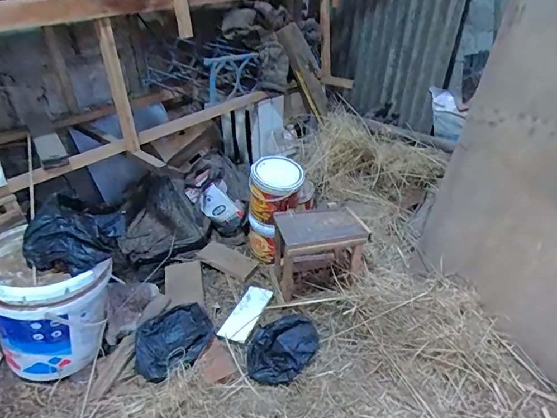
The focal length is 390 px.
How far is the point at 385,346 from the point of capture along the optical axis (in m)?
1.144

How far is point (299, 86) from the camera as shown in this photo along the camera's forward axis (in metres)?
1.823

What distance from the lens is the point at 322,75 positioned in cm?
202.0

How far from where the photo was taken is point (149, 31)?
69.04 inches

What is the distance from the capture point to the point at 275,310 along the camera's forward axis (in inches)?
50.42

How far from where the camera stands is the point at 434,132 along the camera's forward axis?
2.126 metres

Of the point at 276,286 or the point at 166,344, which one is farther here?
the point at 276,286

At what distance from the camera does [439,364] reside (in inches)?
43.27

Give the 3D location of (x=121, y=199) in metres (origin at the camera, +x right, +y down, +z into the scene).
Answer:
(-0.696, -0.041, 1.749)

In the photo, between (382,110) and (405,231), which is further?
(382,110)

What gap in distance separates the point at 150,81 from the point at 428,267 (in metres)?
1.490

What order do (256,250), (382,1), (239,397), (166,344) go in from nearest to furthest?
1. (239,397)
2. (166,344)
3. (256,250)
4. (382,1)

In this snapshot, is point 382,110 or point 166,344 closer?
point 166,344

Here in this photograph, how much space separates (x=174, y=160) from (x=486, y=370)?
1464mm

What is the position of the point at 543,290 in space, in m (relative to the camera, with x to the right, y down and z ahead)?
(0.742, 0.227, 1.105)

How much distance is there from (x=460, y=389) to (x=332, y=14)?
7.186 feet

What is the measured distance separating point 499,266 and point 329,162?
81.2 cm

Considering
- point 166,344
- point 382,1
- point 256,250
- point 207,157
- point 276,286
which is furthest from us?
point 382,1

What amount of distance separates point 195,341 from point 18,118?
1138 mm

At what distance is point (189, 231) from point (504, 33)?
1.246m

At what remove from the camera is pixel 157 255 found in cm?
147.3

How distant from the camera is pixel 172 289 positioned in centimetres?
130.7

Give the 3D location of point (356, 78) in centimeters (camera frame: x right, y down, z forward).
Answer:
(50.4, -84.6, 256.2)
